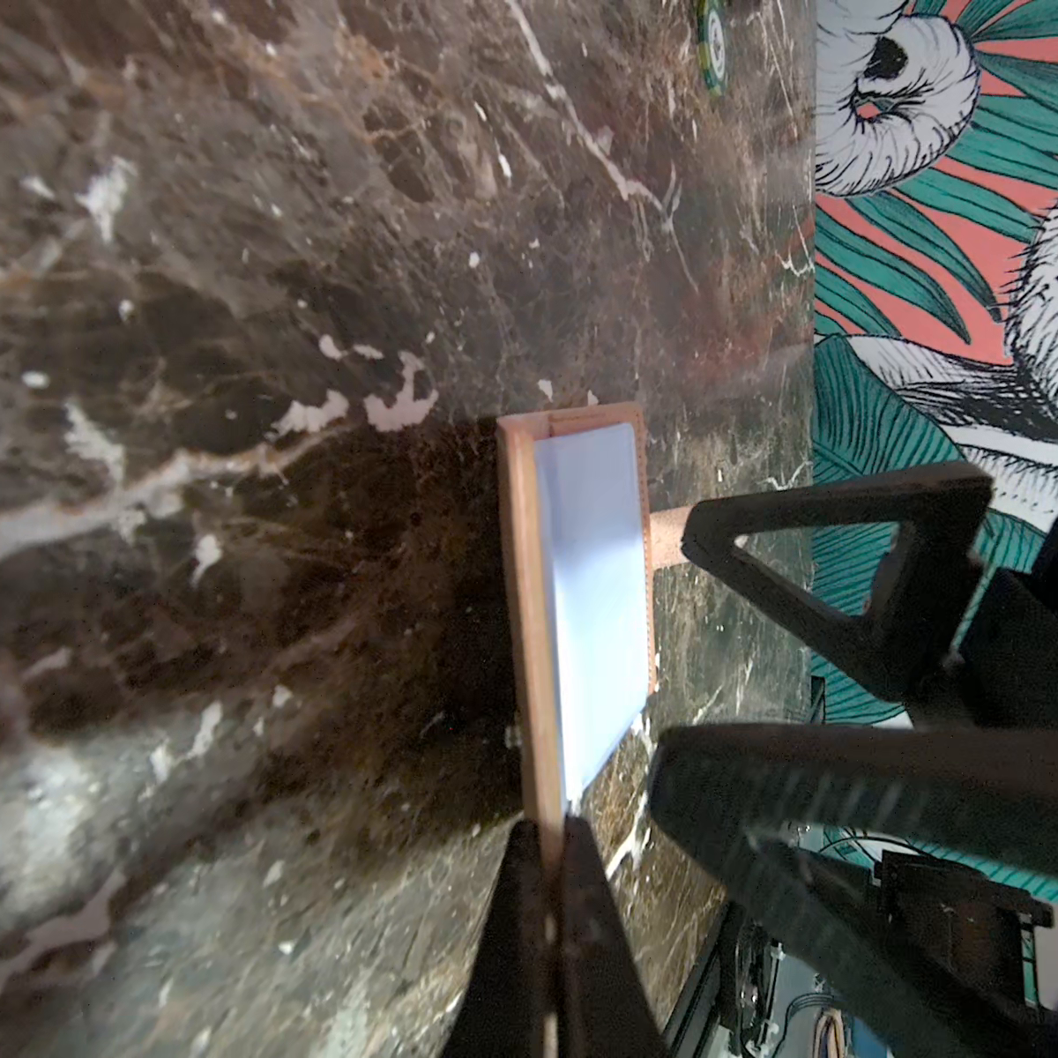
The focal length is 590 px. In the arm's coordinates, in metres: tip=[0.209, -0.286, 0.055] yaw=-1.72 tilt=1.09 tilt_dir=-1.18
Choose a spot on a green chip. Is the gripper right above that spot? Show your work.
Green chip: pixel (714, 45)
Where the gripper would land: (358, 792)
Offset right in the image ≈ 0.210 m
Offset up in the image ≈ 0.265 m
Image right, in the arm's axes = (cos(yaw), sin(yaw)) = (cos(-1.72), sin(-1.72)) = (-0.149, -0.989)
Image up, in the arm's axes = (-sin(yaw), cos(yaw)) = (0.989, -0.149)
Move = offset right * image right + offset up * image up = 0.210 * (-0.149, -0.989) + 0.265 * (0.989, -0.149) = (0.231, -0.247) m
Target = tip + move = (0.209, -0.286) + (0.231, -0.247) = (0.440, -0.533) m
Length of the move = sqrt(0.231^2 + (-0.247)^2) = 0.338 m
Lined up (within 0.02 m)? 0.338 >= 0.02, so no
